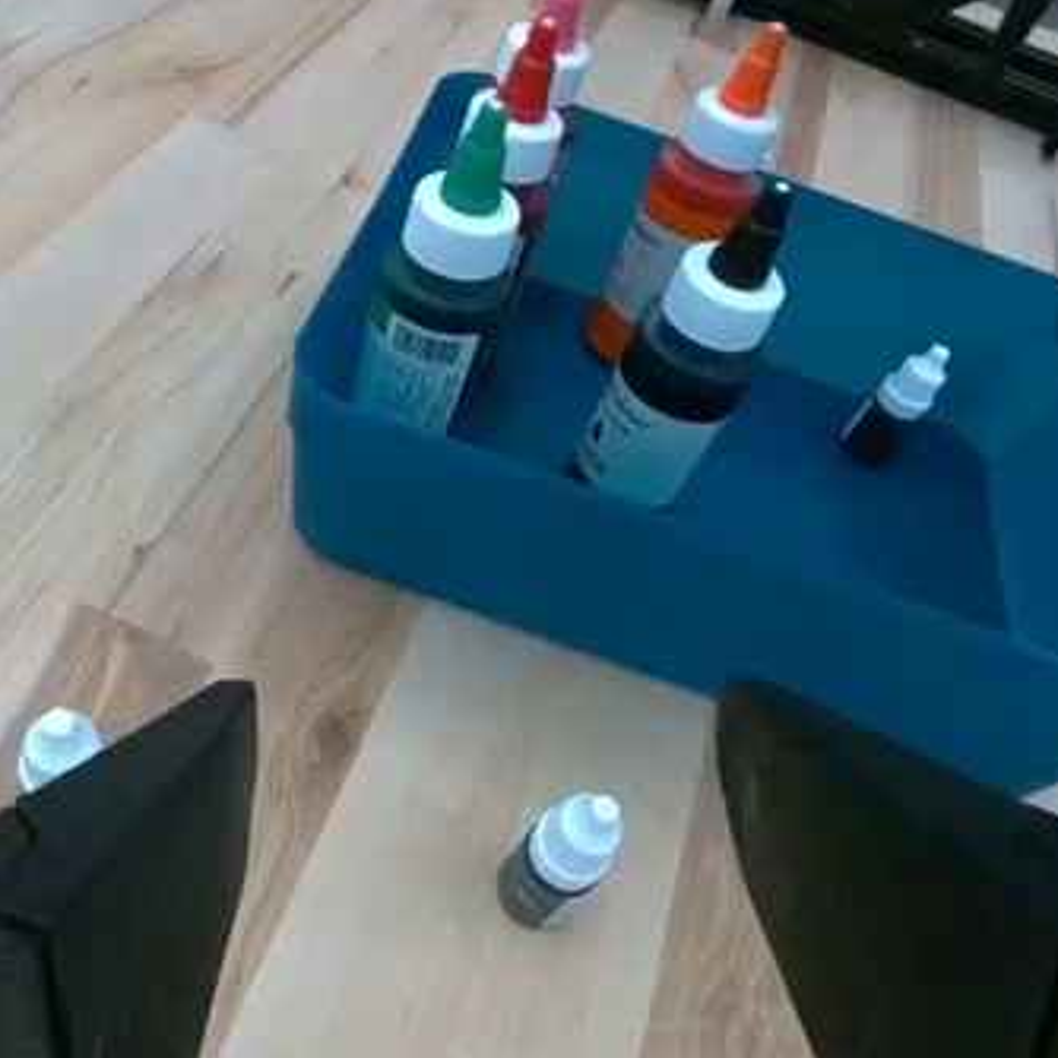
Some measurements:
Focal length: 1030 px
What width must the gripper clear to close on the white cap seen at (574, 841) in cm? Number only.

2

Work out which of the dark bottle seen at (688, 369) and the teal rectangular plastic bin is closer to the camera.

dark bottle

